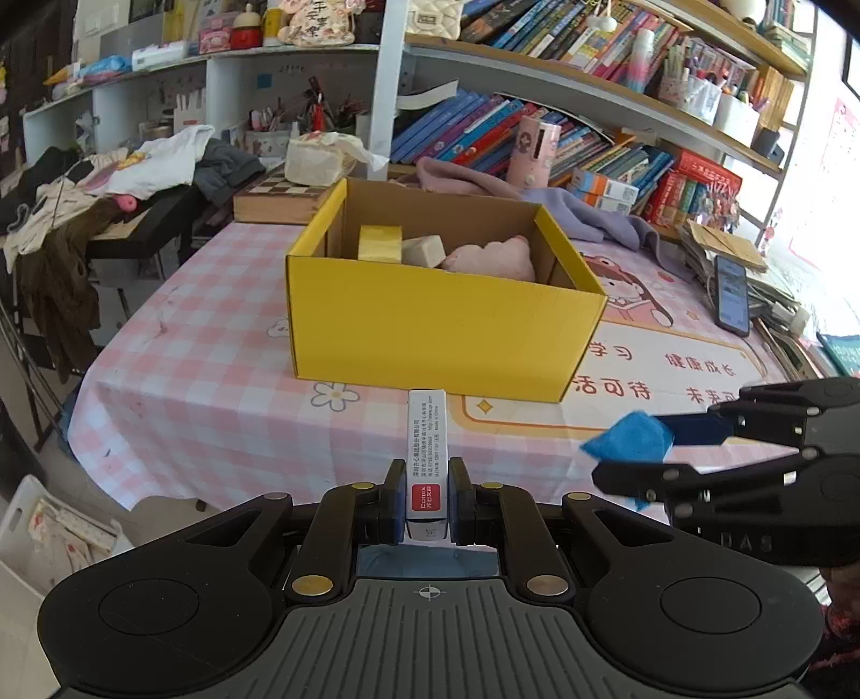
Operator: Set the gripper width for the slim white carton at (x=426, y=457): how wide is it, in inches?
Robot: approx. 0.5 in
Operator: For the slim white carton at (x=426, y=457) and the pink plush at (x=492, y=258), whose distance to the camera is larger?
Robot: the pink plush
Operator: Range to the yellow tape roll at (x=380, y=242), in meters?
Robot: approx. 0.379 m
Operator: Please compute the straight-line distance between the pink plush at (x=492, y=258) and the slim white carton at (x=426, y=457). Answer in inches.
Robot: approx. 13.0 in
